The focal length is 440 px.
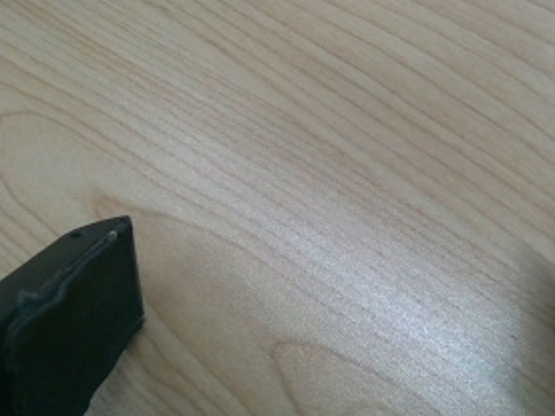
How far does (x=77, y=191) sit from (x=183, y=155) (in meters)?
0.028

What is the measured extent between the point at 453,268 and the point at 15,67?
0.136 m

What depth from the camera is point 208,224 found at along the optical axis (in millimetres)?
108

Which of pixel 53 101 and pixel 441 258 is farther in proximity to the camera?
pixel 53 101

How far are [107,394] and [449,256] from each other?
80 mm

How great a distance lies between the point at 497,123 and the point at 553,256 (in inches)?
1.52

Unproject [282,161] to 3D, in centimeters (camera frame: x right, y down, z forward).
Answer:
(0.2, -1.2, 11.4)

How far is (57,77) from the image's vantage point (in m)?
0.133

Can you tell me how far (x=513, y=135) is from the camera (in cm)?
11.2

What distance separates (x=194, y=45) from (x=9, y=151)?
0.059 metres

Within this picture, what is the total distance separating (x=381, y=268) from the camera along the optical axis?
0.099 metres

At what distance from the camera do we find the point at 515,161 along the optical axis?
108 mm

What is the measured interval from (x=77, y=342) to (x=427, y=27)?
12.5 cm

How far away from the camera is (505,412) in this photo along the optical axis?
0.275 ft

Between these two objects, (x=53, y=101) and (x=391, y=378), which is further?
(x=53, y=101)

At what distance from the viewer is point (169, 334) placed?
9.7 centimetres

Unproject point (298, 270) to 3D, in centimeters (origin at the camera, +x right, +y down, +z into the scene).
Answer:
(0.5, 1.4, 10.1)

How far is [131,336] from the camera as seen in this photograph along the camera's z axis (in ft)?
0.307

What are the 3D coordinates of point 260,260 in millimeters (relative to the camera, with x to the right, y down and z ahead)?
(-4, 12, 102)

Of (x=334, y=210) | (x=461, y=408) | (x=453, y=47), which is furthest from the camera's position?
(x=453, y=47)

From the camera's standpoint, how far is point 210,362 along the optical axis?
0.306 ft

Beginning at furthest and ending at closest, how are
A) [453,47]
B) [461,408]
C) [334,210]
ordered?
[453,47], [334,210], [461,408]

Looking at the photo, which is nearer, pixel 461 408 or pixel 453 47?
pixel 461 408
